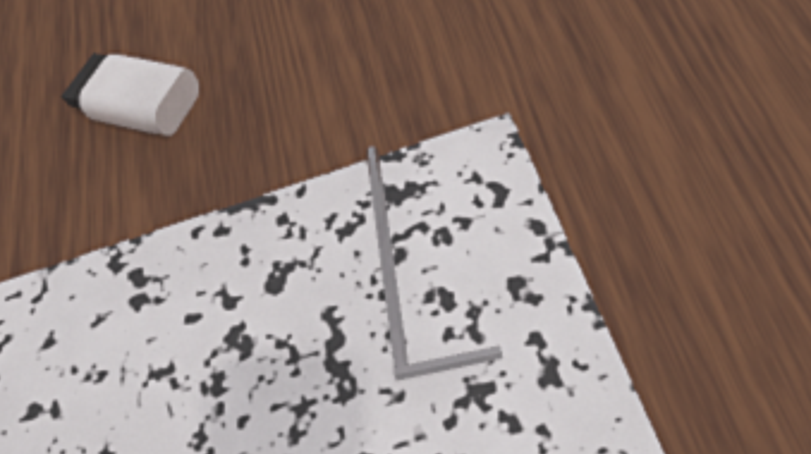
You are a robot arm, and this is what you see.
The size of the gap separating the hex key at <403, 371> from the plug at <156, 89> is 2.8 in.
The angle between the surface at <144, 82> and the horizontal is 0 deg.
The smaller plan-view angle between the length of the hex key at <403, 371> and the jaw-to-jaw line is 82 deg.
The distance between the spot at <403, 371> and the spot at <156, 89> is 5.3 in.
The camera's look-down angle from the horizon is 55 deg.
